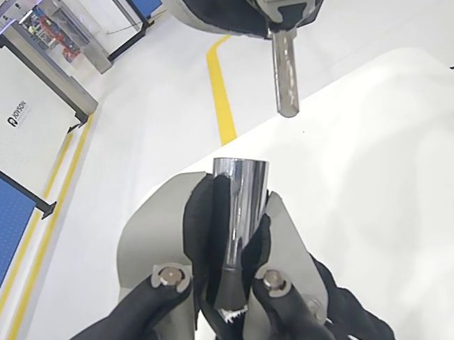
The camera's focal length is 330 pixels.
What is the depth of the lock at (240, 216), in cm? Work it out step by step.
Actual span ≈ 4.7 cm
Opposite edges: (240, 158), (240, 309)
Span in pixels = 309 - 158 = 151 px
Depth = focal length · actual span / span in pixels = 330 · 4.7 / 151 = 10.3 cm
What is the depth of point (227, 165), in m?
0.106
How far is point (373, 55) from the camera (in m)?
1.586
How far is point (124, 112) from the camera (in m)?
3.245
